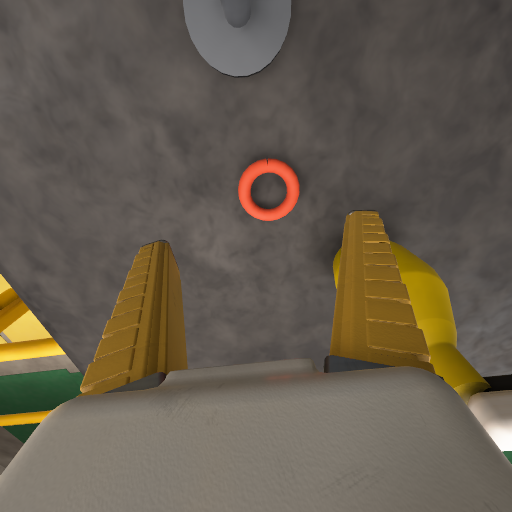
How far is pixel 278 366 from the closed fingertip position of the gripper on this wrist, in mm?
119

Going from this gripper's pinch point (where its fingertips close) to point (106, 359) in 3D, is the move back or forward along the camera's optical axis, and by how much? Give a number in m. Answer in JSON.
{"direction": "back", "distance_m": 0.095}

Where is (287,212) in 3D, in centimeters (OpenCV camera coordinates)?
(4.1, -5.6, 30.2)

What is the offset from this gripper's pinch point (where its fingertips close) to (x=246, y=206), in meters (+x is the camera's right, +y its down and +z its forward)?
(-0.013, -0.054, 0.129)

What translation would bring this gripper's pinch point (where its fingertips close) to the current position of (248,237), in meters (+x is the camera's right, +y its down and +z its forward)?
(-0.012, -0.017, 0.166)

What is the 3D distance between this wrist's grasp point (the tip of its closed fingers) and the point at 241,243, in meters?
0.172

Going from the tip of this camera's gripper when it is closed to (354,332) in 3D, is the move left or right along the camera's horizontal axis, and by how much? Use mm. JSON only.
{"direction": "right", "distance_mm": 27}

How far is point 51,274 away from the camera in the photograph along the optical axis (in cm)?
36.7

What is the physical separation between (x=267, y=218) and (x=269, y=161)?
6.9 cm

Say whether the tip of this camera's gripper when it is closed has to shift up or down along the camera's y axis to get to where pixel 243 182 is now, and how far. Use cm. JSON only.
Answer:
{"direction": "up", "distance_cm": 8.0}

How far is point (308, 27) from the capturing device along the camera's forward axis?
0.747 feet

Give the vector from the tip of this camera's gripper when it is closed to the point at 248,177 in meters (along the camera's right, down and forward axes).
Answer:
(-0.010, -0.085, 0.112)

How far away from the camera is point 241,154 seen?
0.282 meters

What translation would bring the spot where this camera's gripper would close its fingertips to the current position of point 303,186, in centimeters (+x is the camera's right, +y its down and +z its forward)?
(6.0, -8.0, 13.2)

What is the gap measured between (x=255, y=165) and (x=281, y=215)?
0.069 meters

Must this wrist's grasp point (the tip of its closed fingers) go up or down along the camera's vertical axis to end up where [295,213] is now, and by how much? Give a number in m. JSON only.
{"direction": "up", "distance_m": 0.048}

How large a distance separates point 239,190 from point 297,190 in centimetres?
7.2

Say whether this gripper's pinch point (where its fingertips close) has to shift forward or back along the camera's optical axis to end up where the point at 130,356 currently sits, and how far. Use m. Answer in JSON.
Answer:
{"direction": "back", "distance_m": 0.096}

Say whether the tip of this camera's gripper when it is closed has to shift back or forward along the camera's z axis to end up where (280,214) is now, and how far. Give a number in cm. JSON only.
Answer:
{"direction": "forward", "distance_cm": 13.4}

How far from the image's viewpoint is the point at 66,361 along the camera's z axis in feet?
5.459
